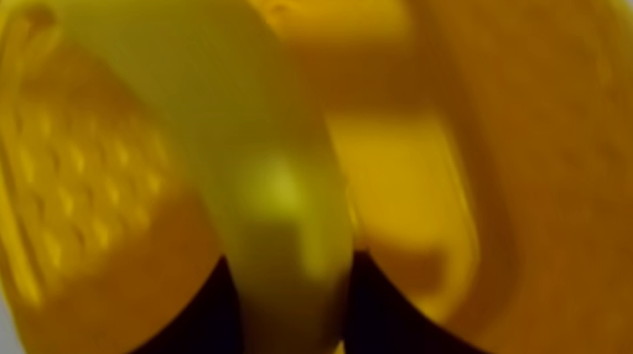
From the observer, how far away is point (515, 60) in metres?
0.204

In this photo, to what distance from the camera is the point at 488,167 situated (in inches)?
8.16

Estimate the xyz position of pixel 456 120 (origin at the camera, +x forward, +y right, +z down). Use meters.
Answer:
(0.206, 0.062, -0.025)

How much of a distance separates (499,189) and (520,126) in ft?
0.101

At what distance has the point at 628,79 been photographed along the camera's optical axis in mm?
194

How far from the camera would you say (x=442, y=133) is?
0.206 m

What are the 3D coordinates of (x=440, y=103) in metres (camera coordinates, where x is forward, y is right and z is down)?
(0.205, 0.055, -0.032)

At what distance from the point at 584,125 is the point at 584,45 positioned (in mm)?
39

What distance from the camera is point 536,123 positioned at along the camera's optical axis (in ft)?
0.671

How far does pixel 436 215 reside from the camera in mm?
208

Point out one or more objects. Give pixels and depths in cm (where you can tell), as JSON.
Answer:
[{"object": "yellow basket", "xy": [545, 130], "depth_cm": 20.4}, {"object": "banana", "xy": [228, 118]}]

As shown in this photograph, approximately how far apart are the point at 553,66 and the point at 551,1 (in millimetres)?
32

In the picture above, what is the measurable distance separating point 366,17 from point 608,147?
0.130 meters

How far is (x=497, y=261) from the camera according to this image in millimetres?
208

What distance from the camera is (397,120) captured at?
20.6 centimetres
